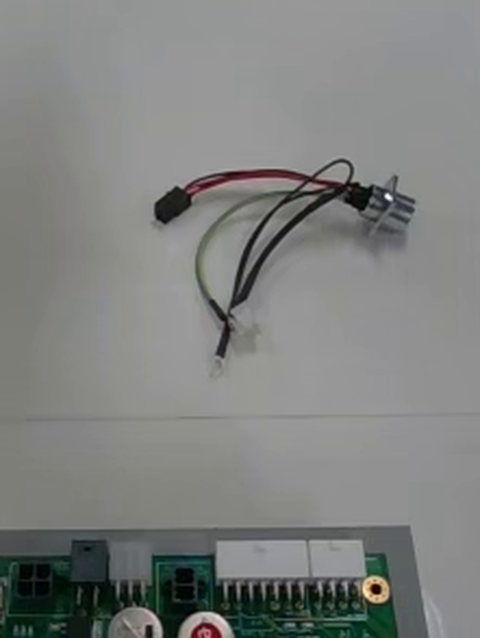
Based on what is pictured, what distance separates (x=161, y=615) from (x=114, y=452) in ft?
0.67

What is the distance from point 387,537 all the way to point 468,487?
190mm

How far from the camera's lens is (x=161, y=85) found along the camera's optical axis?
2.174ft

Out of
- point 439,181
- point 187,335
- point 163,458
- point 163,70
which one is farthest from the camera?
point 163,70

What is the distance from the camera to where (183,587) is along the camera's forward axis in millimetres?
282

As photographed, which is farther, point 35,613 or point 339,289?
point 339,289

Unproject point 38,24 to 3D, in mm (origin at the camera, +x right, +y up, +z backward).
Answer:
(-168, 246, -703)

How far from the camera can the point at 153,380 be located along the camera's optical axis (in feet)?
1.68

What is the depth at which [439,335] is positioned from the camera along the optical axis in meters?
0.54

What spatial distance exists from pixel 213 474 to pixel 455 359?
0.16 meters

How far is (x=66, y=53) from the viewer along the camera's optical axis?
26.89 inches

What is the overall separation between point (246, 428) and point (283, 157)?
0.719 ft

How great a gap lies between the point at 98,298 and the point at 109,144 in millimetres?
140

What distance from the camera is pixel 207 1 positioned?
2.379 feet

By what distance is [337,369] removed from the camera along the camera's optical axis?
0.52 m

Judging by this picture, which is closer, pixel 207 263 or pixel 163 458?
pixel 163 458

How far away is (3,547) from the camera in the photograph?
0.967ft

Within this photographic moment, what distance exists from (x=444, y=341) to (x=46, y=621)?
329 mm

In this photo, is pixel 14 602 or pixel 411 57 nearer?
pixel 14 602

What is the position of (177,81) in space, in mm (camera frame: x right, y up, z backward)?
(-50, 183, -665)

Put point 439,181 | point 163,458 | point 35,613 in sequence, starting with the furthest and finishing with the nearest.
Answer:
point 439,181 > point 163,458 > point 35,613

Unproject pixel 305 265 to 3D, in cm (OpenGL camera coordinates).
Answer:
(4.1, 3.4, -56.6)

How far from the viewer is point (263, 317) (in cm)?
54.1
